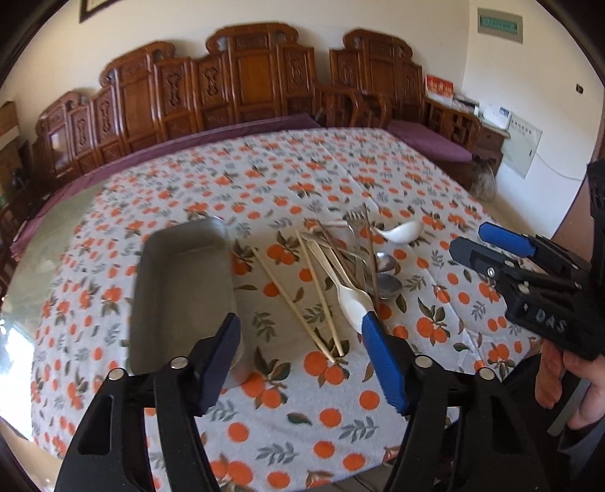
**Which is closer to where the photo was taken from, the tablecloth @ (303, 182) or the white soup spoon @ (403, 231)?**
the white soup spoon

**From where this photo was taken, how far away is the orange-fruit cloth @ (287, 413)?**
18.7 cm

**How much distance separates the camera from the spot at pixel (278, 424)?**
17.9 cm

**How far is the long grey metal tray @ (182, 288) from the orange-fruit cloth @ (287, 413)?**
20.5 cm

